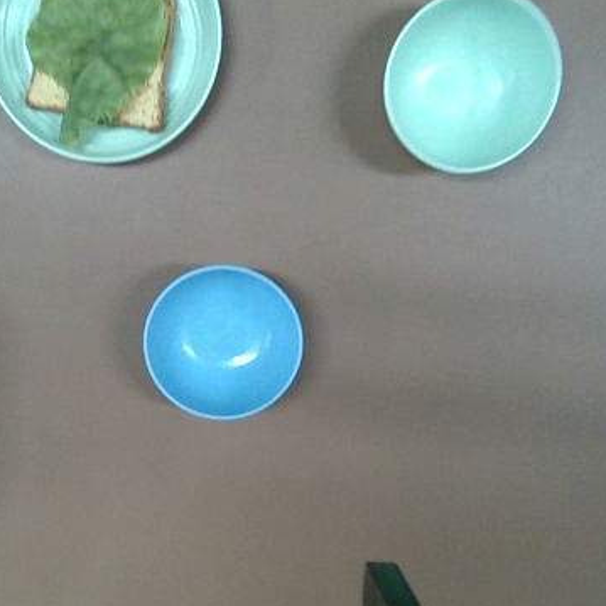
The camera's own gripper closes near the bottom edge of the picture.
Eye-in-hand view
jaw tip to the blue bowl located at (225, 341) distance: 44.2 centimeters
